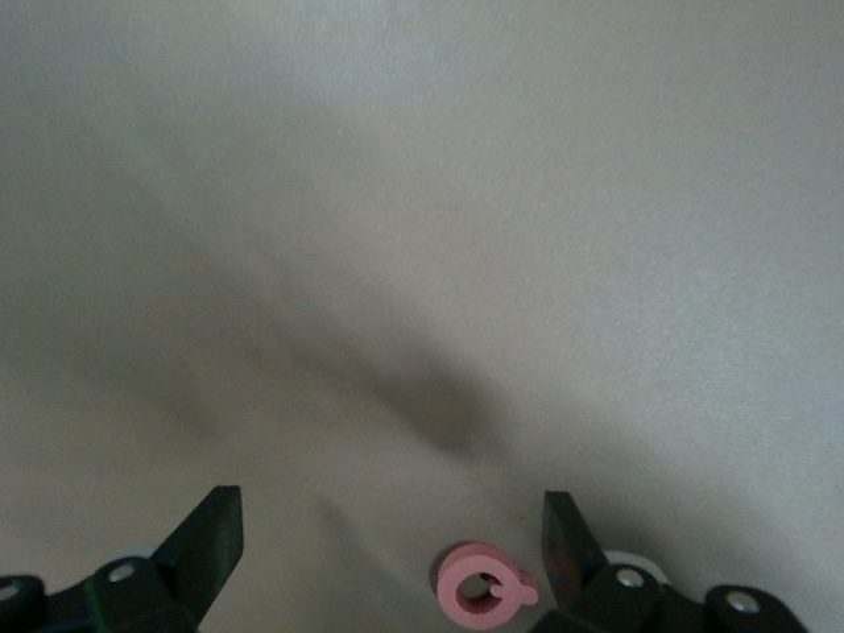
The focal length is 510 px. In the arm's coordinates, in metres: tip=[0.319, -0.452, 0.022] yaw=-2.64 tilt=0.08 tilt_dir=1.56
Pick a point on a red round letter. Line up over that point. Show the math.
Red round letter: pixel (483, 588)
Where the gripper would land: (402, 470)
Gap right in the picture ≈ 0.030 m
Gap up in the picture ≈ -0.049 m
Picture right, in the arm's axes = (cos(yaw), sin(yaw)) = (cos(-2.64), sin(-2.64)) = (-0.877, -0.481)
Picture up, in the arm's axes = (-sin(yaw), cos(yaw)) = (0.481, -0.877)
Move = gap right × picture right + gap up × picture up = 0.030 × (-0.877, -0.481) + (-0.049) × (0.481, -0.877) = (-0.050, 0.029) m
Target = tip + move = (0.319, -0.452) + (-0.050, 0.029) = (0.269, -0.423) m
Distance to move = √((-0.050)² + 0.029²) = 0.058 m
Lined up before moving (within 0.02 m)? 0.058 ≥ 0.02, so no
